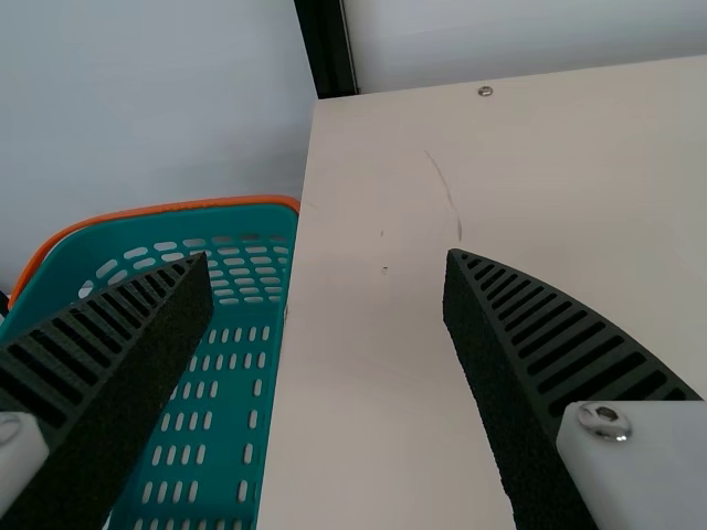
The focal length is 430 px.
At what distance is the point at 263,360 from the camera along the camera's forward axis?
536 millimetres

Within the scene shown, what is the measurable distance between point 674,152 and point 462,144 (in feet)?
0.538

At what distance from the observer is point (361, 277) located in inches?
12.30

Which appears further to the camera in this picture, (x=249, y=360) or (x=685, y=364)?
(x=249, y=360)

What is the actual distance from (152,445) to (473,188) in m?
0.457

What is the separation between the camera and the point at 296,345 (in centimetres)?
28.9

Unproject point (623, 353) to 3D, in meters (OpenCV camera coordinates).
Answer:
(0.053, 0.019, 0.084)

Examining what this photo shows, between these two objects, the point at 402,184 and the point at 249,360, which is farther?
the point at 249,360

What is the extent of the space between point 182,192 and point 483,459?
1.834 feet

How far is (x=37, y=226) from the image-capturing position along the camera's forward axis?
709 mm

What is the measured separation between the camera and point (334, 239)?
0.337 meters

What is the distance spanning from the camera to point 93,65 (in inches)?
18.85

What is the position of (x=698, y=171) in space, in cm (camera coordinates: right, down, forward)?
(26.1, -6.5, 32.2)

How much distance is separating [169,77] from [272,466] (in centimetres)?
43.9

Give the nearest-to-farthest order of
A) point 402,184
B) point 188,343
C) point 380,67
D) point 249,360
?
point 188,343 → point 402,184 → point 380,67 → point 249,360

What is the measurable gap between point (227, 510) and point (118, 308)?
1.429ft

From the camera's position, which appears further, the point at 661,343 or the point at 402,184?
the point at 402,184

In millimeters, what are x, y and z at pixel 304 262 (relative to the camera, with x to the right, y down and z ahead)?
(-37, 3, 328)

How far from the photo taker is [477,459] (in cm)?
23.2

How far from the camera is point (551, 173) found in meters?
0.343

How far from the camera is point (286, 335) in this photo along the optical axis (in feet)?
0.965

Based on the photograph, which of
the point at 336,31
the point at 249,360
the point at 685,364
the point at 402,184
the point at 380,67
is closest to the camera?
the point at 685,364

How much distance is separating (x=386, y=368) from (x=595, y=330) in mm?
189
